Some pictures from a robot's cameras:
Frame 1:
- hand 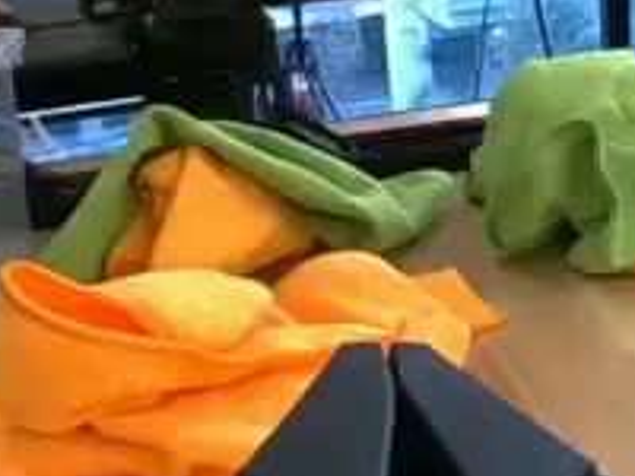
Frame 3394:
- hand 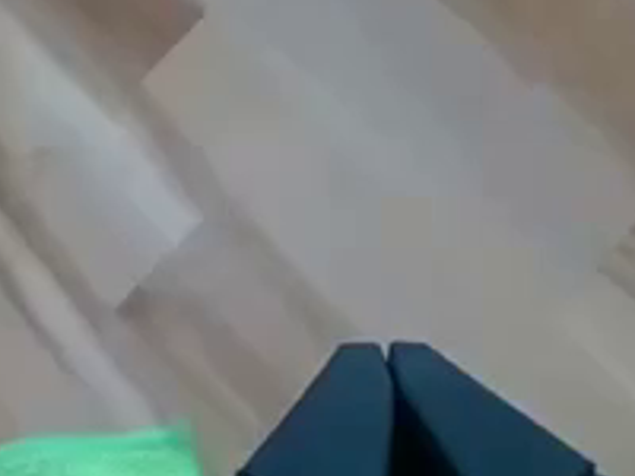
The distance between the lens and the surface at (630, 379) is 9.1 inches.
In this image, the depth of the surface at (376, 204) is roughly 10.5 inches.
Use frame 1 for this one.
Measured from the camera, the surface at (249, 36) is 27.7 inches away.
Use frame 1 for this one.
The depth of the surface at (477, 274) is 23.6 inches.
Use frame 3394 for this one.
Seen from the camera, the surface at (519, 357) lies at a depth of 9.5 inches.
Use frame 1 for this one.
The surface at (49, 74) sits 44.6 inches from the camera.
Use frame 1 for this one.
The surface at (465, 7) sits 138.8 inches from the camera.
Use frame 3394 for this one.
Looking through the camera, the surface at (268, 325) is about 10.5 inches away.
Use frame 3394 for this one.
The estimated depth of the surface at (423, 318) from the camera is 9.9 inches.
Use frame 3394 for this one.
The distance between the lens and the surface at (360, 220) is 10.5 inches.
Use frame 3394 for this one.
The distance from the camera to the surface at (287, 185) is 10.9 inches.
